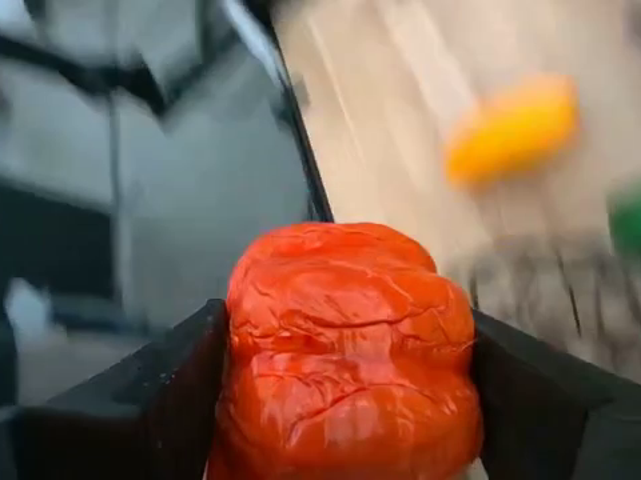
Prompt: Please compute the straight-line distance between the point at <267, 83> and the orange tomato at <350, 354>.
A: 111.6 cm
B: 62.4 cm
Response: B: 62.4 cm

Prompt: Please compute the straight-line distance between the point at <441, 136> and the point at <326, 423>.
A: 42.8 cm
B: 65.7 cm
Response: A: 42.8 cm

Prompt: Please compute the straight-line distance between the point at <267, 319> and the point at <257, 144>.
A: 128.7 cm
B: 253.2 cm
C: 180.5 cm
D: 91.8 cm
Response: C: 180.5 cm

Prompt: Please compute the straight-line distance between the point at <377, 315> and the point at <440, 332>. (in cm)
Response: 1.3 cm.

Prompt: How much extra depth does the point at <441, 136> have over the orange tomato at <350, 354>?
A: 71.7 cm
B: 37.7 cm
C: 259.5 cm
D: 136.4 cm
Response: B: 37.7 cm

